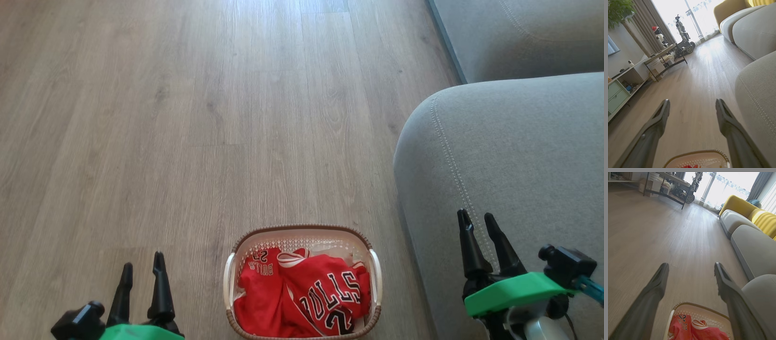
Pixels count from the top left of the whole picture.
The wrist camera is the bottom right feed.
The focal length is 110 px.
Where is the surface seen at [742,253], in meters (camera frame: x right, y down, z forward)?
(0.591, -0.031, 1.334)

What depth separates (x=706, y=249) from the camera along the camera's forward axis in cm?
133.1

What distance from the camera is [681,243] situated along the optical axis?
46.99 inches

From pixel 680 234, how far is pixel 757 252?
0.842 metres

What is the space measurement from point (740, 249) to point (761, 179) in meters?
3.437

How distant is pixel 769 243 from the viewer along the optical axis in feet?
3.846

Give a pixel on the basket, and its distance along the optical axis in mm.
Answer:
(701, 312), 513 mm

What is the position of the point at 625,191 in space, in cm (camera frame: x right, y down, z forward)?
(-106.7, -103.4, 180.7)

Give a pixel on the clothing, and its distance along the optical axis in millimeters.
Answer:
[695, 329], 452 millimeters

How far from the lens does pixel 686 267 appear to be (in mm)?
919

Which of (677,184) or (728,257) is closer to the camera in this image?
(728,257)

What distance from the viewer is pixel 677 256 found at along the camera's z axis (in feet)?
3.255

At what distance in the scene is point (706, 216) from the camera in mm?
2795

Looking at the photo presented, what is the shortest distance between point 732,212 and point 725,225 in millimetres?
387

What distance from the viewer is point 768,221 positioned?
78.98 inches

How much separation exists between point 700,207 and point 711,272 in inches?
116.99

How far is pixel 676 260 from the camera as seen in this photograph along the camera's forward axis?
36.71 inches

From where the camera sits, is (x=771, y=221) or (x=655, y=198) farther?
(x=655, y=198)

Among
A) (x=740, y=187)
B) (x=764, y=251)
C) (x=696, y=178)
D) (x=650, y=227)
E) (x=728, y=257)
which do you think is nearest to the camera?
(x=764, y=251)
